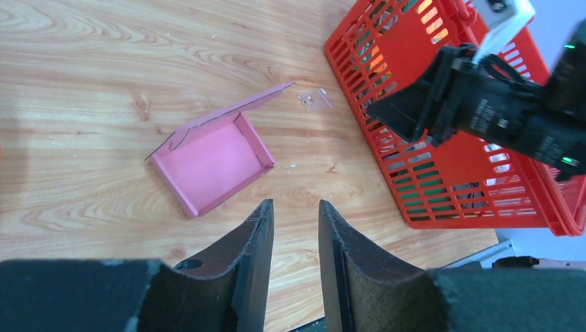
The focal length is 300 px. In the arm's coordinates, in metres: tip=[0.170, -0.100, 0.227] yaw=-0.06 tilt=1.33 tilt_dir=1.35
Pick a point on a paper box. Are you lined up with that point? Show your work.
Paper box: at (212, 157)
Spot straight below the gripper: (184, 249)
Offset right in the picture ≈ 0.017 m
Offset up in the picture ≈ 0.113 m
Picture right, in the arm's axes = (cos(yaw), sin(yaw)) = (cos(-0.06), sin(-0.06)) = (0.998, -0.060)
Picture up, in the arm's axes = (-sin(yaw), cos(yaw)) = (0.060, 0.998)
Move = offset right × picture right + offset up × picture up = 0.017 × (0.998, -0.060) + 0.113 × (0.060, 0.998) = (0.024, 0.112) m
Target = tip + move = (0.170, -0.100) + (0.024, 0.112) = (0.194, 0.012) m
Distance to move = √(0.024² + 0.112²) = 0.115 m
Lined up (within 0.02 m)? 0.115 ≥ 0.02, so no
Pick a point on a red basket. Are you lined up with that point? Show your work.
Red basket: at (466, 185)
Spot straight below the gripper: (184, 249)
Offset right in the picture ≈ 0.363 m
Offset up in the picture ≈ 0.107 m
Picture right, in the arm's axes = (cos(yaw), sin(yaw)) = (cos(-0.06), sin(-0.06)) = (0.998, -0.060)
Picture up, in the arm's axes = (-sin(yaw), cos(yaw)) = (0.060, 0.998)
Move = offset right × picture right + offset up × picture up = 0.363 × (0.998, -0.060) + 0.107 × (0.060, 0.998) = (0.369, 0.085) m
Target = tip + move = (0.170, -0.100) + (0.369, 0.085) = (0.539, -0.015) m
Distance to move = √(0.369² + 0.085²) = 0.379 m
Lined up (within 0.02 m)? 0.379 ≥ 0.02, so no
